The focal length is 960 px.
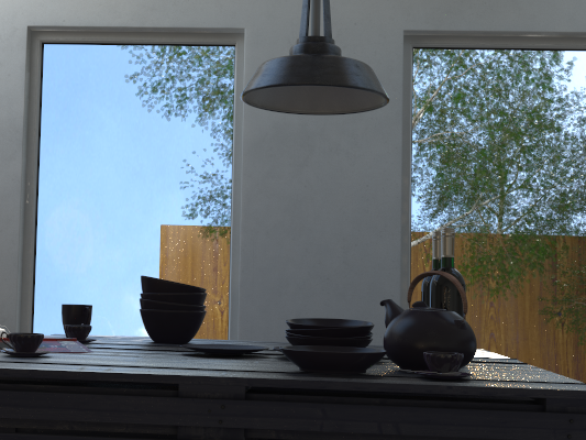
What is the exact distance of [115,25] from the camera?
4273 millimetres

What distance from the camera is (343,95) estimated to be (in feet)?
9.69

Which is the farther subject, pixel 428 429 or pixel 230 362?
pixel 230 362

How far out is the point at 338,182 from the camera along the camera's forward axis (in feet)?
13.7

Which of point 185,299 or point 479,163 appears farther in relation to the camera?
point 479,163

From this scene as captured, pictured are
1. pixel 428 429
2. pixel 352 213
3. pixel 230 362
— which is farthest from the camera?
pixel 352 213

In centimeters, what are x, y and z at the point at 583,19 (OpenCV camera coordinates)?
(125, -86, 420)

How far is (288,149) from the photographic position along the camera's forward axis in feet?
13.8

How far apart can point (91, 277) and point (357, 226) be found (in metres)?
1.21

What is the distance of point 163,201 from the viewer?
14.1 ft

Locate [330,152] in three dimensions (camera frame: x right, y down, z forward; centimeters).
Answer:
(16, -29, 419)

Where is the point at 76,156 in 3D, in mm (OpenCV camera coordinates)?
(-982, -286, 4326)

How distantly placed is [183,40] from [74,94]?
56 cm

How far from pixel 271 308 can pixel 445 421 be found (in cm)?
238

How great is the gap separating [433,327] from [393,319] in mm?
124

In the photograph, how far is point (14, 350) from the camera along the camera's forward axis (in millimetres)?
2202

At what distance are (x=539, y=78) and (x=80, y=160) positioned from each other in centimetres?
207

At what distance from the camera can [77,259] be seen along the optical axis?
169 inches

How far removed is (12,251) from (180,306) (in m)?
1.53

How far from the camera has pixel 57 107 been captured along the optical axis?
4.35 m

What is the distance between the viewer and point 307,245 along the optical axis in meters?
4.16

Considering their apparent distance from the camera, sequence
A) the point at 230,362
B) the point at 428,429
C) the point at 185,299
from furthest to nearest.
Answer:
the point at 185,299
the point at 230,362
the point at 428,429
